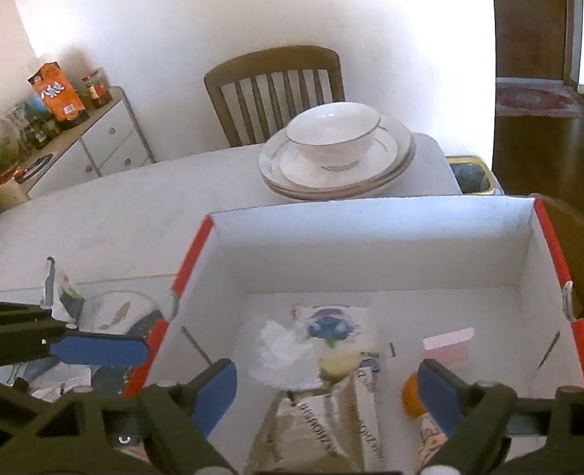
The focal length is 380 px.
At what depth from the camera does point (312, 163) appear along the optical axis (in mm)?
506

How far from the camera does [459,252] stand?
30.7 cm

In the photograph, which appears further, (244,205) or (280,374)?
(244,205)

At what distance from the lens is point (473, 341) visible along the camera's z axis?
293 mm

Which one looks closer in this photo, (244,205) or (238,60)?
(244,205)

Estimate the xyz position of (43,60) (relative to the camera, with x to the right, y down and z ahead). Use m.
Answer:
(-1.031, -0.750, 1.210)

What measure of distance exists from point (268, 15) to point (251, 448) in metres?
1.18

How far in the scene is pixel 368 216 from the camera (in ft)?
1.00

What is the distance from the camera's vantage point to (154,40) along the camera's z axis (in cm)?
115.3

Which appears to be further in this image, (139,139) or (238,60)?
(139,139)

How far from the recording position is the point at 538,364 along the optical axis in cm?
23.2

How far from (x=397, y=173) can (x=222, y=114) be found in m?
0.97

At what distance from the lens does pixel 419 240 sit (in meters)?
0.31

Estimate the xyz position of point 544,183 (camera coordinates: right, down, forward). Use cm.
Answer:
(119.5, -29.0, 154.4)

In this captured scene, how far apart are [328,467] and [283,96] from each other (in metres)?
1.17

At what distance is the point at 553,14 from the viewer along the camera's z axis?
77.53 inches

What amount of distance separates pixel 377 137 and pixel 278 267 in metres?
0.24

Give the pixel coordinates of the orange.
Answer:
[409, 401]
